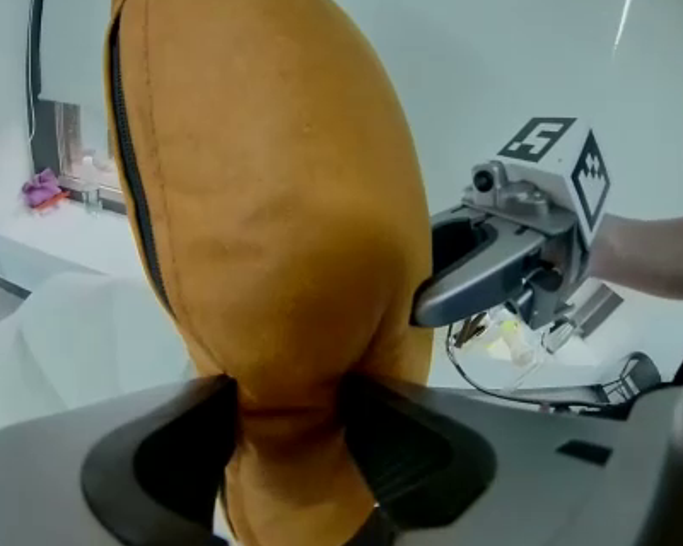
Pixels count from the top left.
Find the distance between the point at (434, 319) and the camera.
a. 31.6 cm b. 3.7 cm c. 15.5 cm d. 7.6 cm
c
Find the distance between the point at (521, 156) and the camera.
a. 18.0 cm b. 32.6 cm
a
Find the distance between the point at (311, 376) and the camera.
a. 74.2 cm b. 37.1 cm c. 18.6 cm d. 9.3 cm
d
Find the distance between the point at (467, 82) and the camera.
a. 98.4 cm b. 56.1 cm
b
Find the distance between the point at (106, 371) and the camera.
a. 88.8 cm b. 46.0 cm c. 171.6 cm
b
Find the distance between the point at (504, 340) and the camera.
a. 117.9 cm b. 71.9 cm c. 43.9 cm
a
